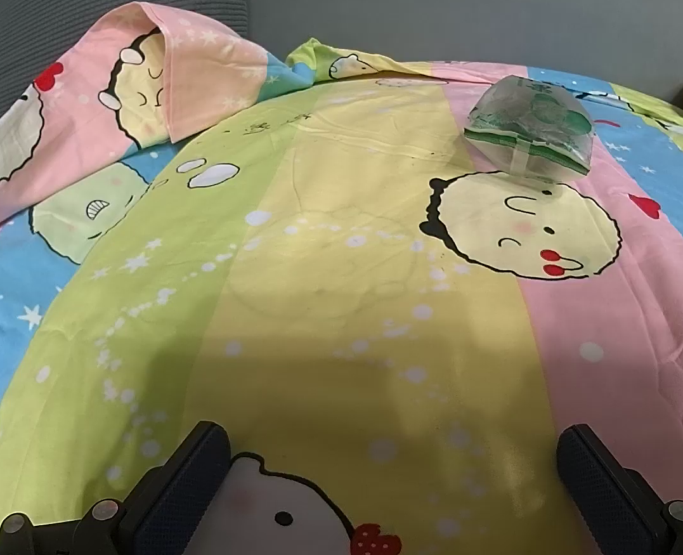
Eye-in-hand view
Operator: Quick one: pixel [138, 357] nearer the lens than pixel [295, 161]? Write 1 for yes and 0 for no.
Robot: 1
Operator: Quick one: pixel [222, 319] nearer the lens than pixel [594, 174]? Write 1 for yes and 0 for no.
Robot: 1
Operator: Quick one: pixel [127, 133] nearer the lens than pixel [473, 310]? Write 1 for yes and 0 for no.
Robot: 0
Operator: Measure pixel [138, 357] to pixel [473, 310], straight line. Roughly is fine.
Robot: The Euclidean distance from pixel [138, 357] to pixel [473, 310] measures 129 mm.
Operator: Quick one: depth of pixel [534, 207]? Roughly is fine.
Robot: Along the camera's viewing axis, pixel [534, 207] is 184 mm out.
